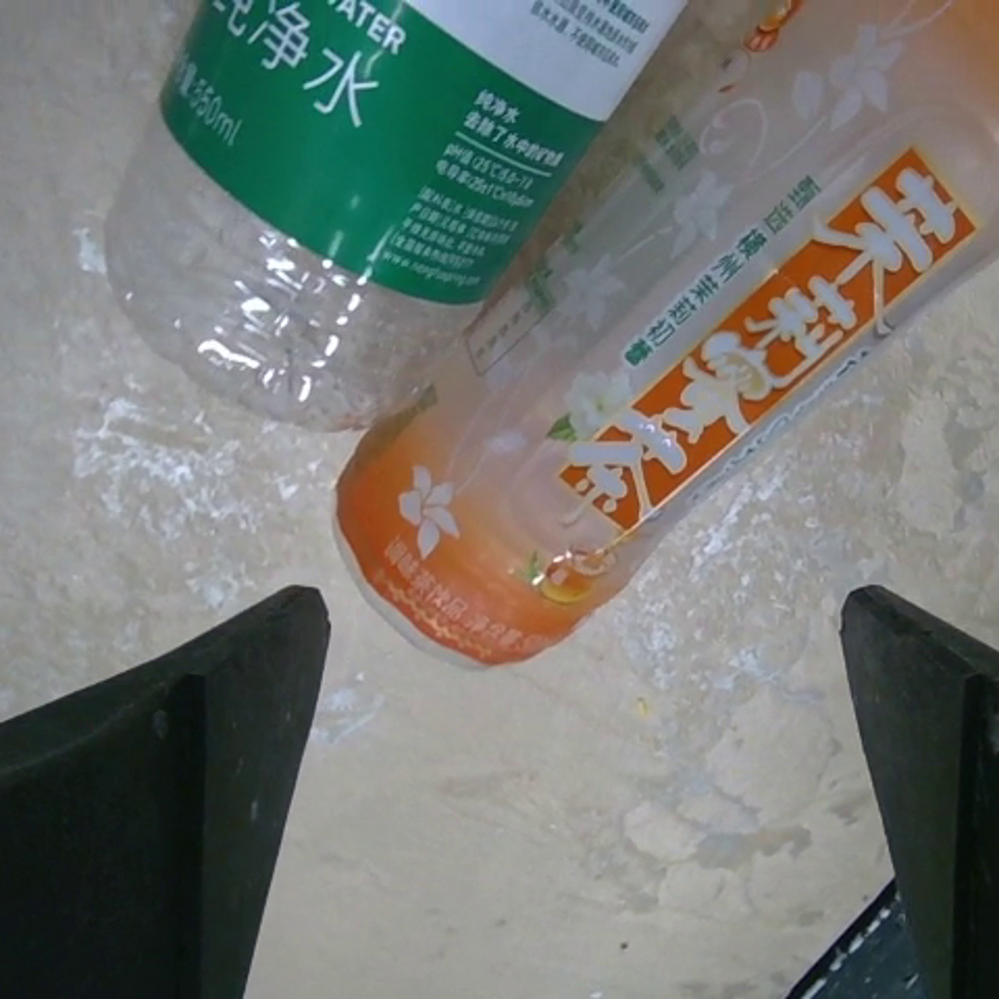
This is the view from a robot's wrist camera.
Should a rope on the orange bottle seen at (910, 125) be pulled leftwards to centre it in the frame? yes
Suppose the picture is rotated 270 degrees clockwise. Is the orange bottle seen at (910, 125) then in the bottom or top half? top
